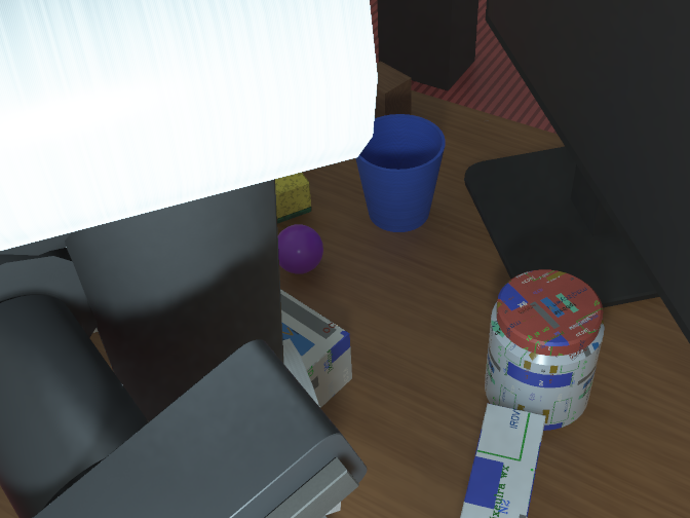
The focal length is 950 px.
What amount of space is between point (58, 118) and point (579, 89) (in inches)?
27.43

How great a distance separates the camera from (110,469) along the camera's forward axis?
0.281 m

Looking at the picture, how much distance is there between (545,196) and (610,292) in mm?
138

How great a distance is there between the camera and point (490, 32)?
7.595 feet

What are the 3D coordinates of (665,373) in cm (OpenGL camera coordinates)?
(27.1, -9.7, -81.0)

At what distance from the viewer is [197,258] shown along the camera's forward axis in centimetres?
31.3

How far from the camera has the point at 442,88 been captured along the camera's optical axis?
2.150 metres

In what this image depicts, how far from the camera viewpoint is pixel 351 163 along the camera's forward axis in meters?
1.026

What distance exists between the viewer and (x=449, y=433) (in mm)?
776

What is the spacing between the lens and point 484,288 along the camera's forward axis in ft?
2.913

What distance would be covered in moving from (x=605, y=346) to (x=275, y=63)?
0.652m

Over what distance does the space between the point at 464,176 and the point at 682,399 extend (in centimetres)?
32.3

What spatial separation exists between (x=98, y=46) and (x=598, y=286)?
710 millimetres

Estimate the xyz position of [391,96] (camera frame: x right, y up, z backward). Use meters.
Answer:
(0.051, 0.179, -1.042)

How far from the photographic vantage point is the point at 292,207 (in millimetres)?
956

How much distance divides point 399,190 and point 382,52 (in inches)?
52.89

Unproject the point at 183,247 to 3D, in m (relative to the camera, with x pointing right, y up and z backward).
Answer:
(-0.052, 0.004, -0.306)

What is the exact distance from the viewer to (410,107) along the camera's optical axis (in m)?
1.076
